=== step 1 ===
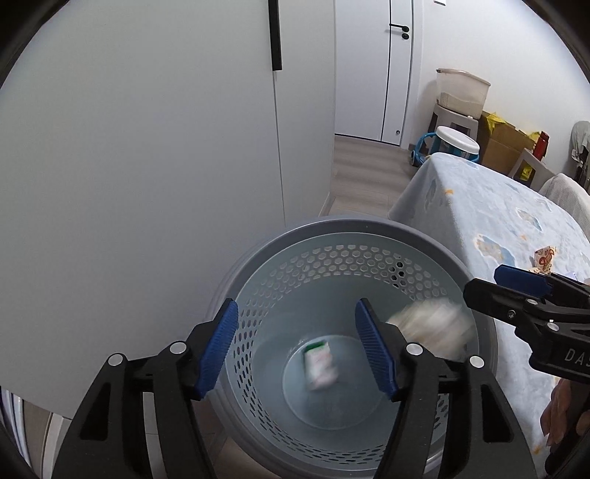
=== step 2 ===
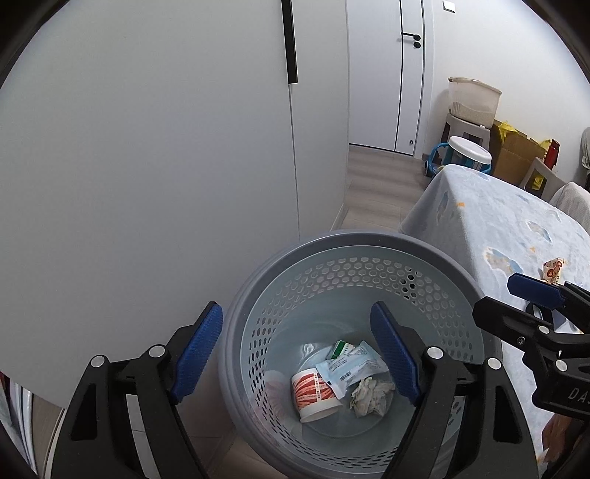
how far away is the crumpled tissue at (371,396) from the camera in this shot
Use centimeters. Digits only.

30.3

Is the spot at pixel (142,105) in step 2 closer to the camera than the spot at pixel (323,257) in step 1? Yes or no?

Yes.

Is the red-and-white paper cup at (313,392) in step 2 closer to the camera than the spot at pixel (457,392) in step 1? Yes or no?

No.

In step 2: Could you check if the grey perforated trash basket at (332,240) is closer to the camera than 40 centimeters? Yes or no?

Yes.

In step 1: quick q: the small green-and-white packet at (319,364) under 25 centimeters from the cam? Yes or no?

No.

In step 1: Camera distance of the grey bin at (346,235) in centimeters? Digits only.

26.0

